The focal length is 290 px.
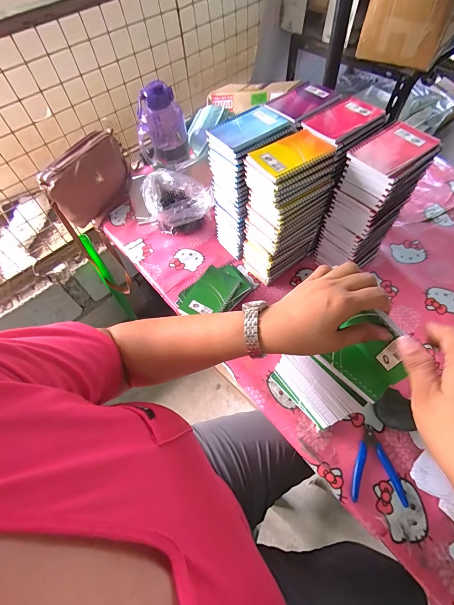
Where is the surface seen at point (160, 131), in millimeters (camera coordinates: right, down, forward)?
(-187, -482, 812)

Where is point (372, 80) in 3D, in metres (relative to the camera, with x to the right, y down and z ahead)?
(0.666, -1.018, 1.326)

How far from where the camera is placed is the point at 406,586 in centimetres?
44.0

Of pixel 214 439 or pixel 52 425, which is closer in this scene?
pixel 52 425

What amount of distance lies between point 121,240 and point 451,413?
0.774 metres

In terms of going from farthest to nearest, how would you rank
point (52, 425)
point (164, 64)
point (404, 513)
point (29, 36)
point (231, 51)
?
point (231, 51), point (164, 64), point (29, 36), point (404, 513), point (52, 425)

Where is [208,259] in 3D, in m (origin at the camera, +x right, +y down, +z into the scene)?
(-0.048, -0.108, 0.731)

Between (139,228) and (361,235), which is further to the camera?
(139,228)

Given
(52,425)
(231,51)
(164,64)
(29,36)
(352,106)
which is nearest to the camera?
(52,425)

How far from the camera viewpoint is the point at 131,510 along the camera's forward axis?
21.6 cm

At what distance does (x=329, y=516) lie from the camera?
1.022 m

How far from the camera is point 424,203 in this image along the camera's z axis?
2.570 ft

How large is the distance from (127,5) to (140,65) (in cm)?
12.6

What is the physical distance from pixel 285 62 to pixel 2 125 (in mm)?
988

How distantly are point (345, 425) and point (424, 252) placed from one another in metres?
0.473

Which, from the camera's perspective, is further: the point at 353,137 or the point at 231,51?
the point at 231,51

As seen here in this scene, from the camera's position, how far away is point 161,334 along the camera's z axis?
344mm

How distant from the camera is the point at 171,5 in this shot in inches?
30.45

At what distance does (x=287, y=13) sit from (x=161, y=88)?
0.642 meters

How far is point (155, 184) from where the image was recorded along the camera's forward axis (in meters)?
0.769

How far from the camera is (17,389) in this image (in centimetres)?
21.9

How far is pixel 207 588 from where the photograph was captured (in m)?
0.211

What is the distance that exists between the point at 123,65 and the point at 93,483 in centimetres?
98.1
